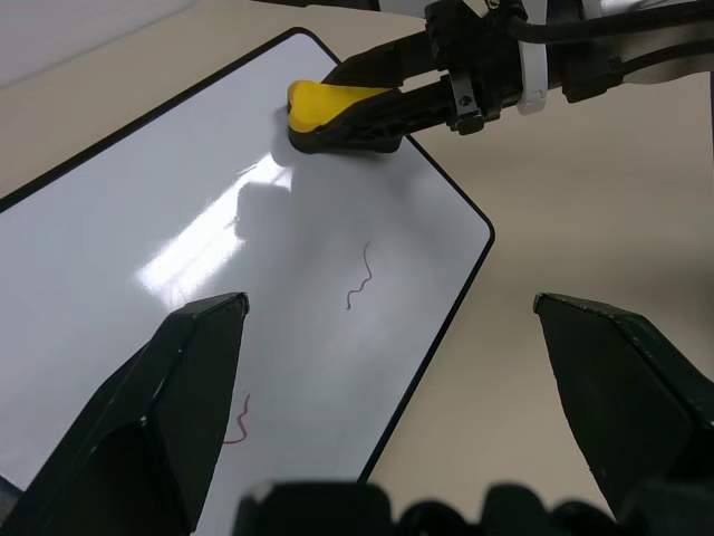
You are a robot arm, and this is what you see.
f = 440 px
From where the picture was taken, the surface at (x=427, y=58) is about 24.3 cm away.
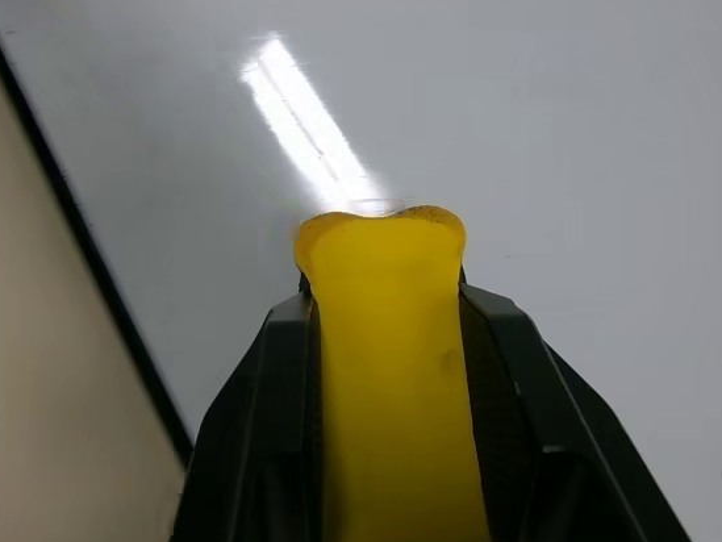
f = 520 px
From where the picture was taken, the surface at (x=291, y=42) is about 13.1 cm away.
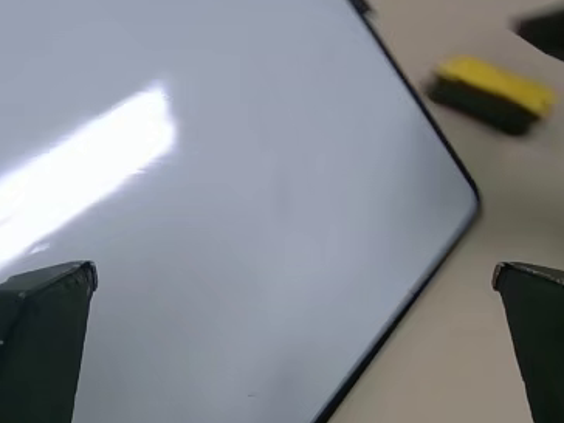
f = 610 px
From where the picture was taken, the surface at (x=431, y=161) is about 31.5 cm away.
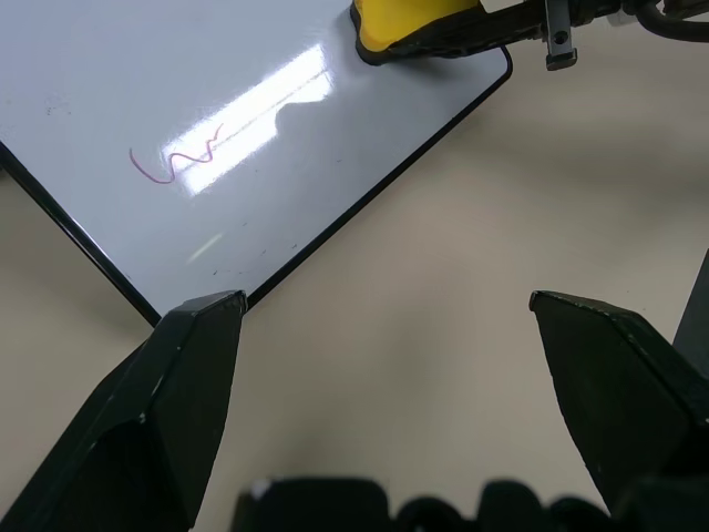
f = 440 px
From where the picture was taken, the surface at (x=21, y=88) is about 15.3 cm away.
